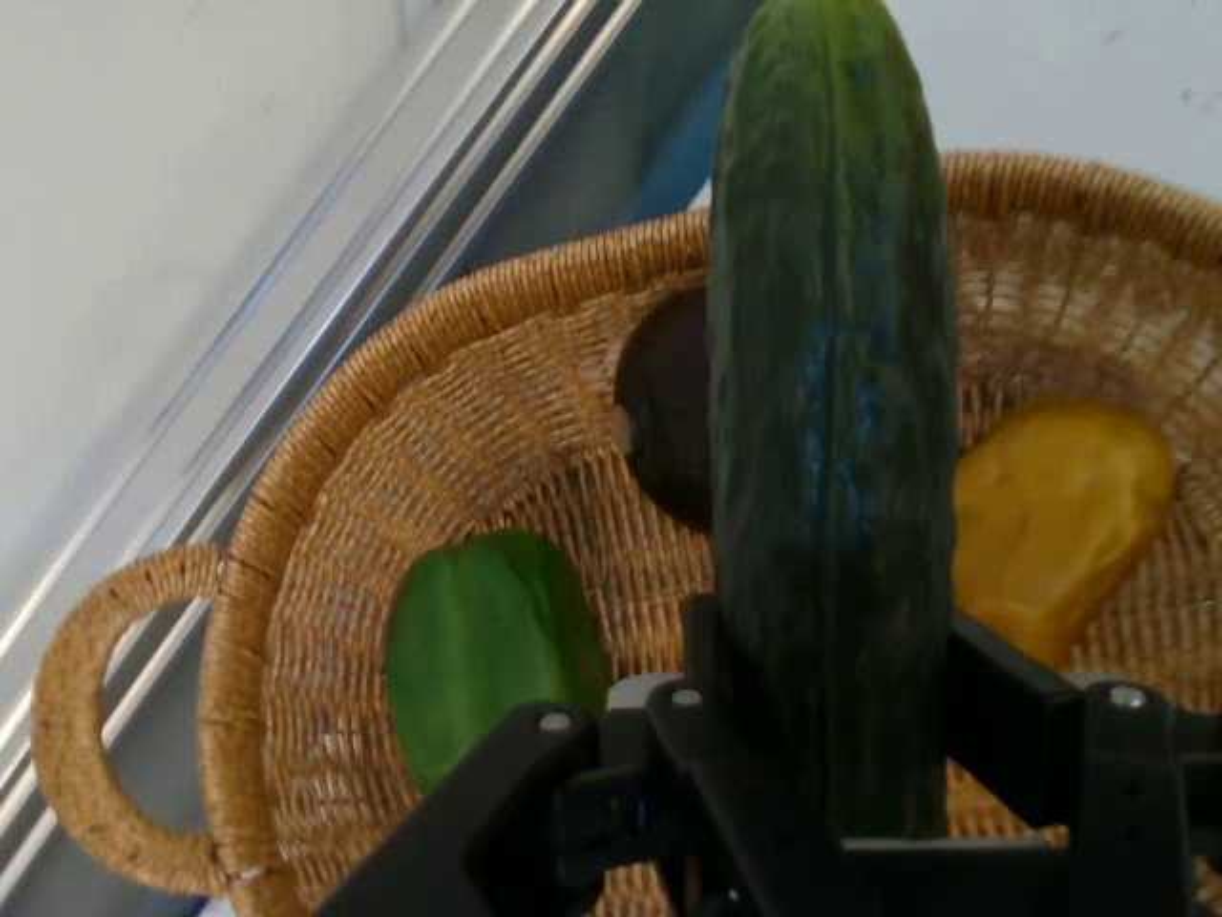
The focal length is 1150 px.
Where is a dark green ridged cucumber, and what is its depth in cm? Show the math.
Position in the image: (833, 348)
Opposite edges: (710, 420), (955, 416)
Size in pixels = √((955 − 710)² + (420 − 416)²) = 245 px
Real size ≈ 3.2 cm
Distance from the camera = focal length × real size ÷ size in pixels = 1150 × 3.2 ÷ 245 = 15.0 cm
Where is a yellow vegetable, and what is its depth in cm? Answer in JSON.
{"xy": [1062, 495], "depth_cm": 31.9}
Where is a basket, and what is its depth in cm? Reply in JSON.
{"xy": [464, 425], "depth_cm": 42.1}
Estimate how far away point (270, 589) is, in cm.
39.7
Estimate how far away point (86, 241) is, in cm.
54.0
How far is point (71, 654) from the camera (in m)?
0.359
